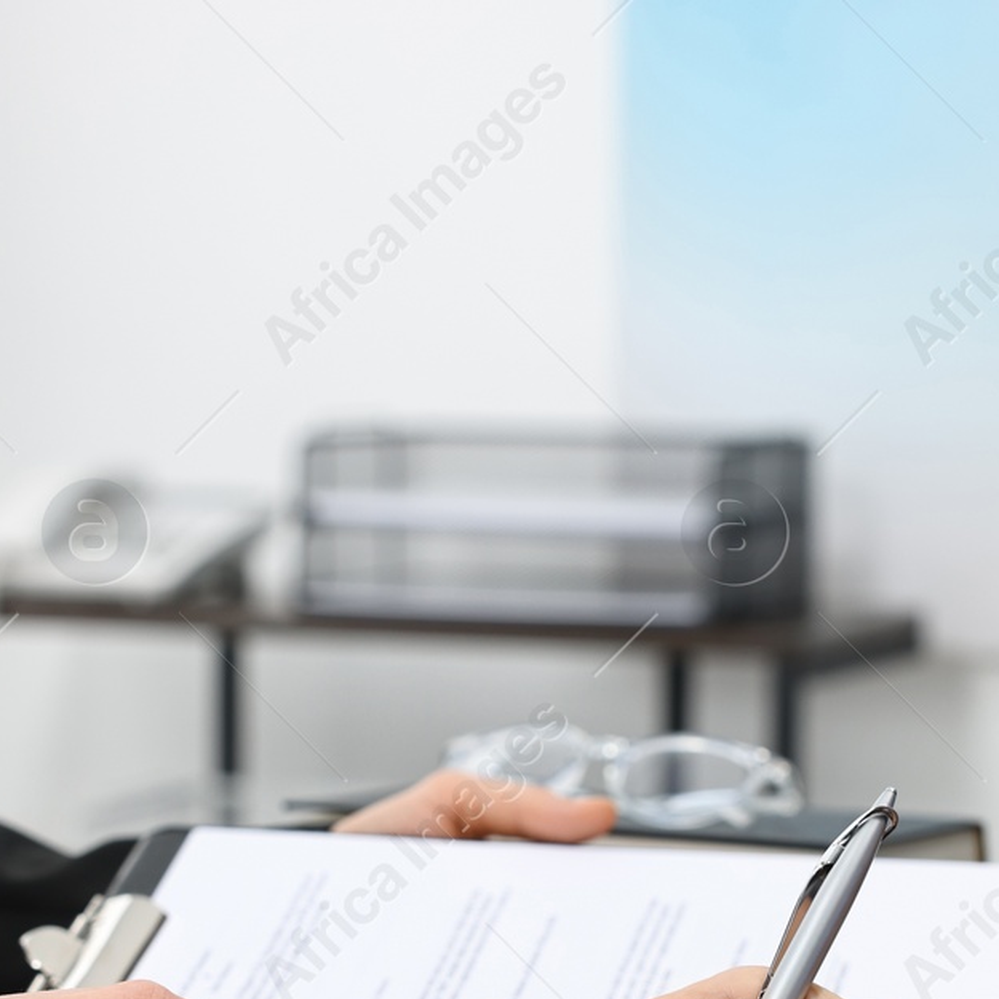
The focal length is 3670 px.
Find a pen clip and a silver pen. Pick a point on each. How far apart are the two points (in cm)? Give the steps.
Pen clip: pixel (828, 870), depth ≈ 91.1 cm
Silver pen: pixel (787, 983), depth ≈ 89.5 cm
Offset in the image plane ≈ 3.0 cm
Depth offset = 91.1 - 89.5 = 1.6 cm
Total distance = sqrt(offset in the image plane^2 + depth offset^2) = sqrt(3.0^2 + 1.6^2) = 3.4 cm
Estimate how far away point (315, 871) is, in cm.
108.3
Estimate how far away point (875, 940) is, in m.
1.02
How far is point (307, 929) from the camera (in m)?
1.05
